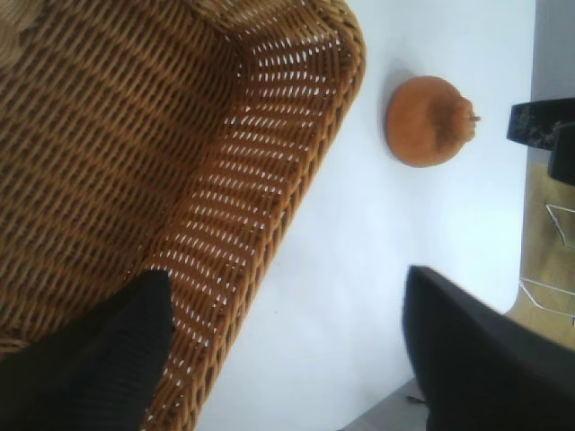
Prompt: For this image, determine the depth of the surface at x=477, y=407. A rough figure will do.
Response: 8 centimeters

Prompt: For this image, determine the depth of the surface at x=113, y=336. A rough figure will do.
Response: 9 centimeters

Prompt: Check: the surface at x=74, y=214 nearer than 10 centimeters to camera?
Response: no

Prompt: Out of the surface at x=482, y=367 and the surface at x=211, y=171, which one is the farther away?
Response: the surface at x=211, y=171

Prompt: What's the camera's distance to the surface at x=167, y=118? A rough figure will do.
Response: 30 centimeters

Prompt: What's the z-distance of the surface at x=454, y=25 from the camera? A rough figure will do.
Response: 50 centimeters

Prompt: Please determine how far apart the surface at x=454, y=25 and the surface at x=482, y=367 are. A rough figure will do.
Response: 49 centimeters

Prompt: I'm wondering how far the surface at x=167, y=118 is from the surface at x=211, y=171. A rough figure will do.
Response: 4 centimeters

